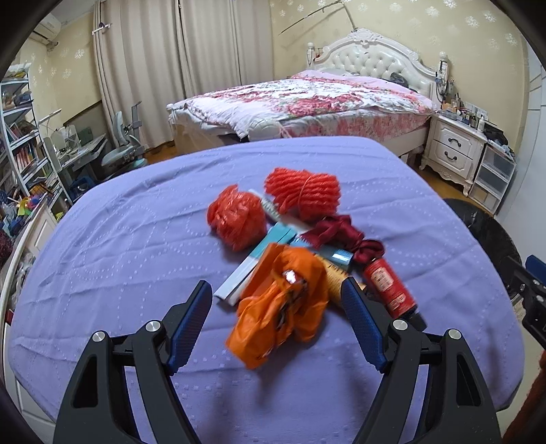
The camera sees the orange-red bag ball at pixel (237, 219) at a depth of 18.0 cm.
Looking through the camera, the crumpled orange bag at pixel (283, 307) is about 11.4 cm away.
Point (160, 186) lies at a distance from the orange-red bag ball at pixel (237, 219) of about 22.4 cm.
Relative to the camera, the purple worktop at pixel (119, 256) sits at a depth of 20.4 cm.
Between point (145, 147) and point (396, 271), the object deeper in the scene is point (145, 147).
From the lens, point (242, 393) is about 10.8 cm away.
